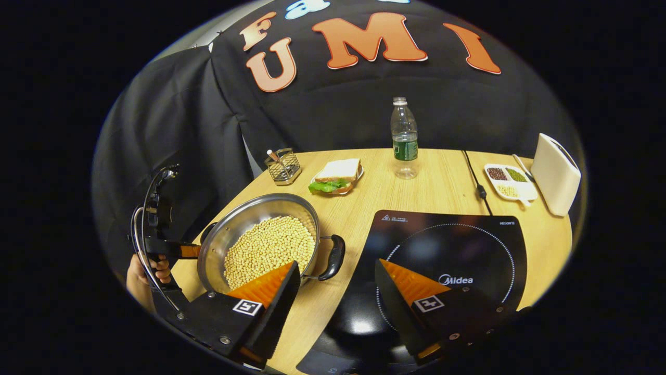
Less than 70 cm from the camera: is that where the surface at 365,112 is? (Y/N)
Y
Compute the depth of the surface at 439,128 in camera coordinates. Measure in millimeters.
About 486 mm.
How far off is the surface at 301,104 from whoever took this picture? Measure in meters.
Close to 0.63 m.
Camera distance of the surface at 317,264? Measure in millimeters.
It's about 275 mm away.
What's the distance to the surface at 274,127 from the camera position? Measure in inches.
Roughly 31 in.
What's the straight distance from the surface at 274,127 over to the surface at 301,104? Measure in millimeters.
Somewhere around 246 mm.
